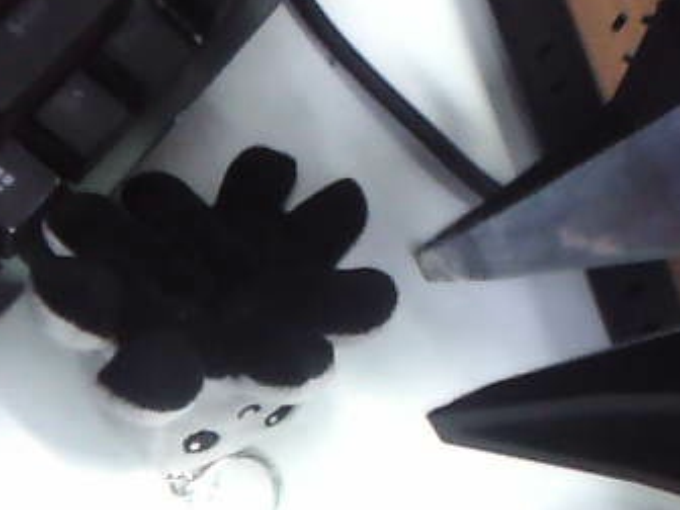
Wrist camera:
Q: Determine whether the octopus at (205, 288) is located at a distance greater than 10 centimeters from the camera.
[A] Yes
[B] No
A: [A] Yes
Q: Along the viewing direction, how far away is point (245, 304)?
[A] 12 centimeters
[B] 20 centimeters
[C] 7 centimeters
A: [B] 20 centimeters
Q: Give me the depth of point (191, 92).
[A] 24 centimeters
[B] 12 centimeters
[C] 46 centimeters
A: [A] 24 centimeters
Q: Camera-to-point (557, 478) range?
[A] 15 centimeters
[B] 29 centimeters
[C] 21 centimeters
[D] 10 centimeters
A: [B] 29 centimeters
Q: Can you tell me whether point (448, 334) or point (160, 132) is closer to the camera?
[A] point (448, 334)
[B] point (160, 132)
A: [B] point (160, 132)
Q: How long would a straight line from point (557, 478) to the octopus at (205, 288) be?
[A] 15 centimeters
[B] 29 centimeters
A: [A] 15 centimeters
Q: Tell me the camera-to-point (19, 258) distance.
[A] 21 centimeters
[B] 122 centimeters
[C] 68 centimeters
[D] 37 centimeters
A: [A] 21 centimeters
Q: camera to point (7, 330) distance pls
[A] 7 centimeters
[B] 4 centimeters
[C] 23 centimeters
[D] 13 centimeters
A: [C] 23 centimeters
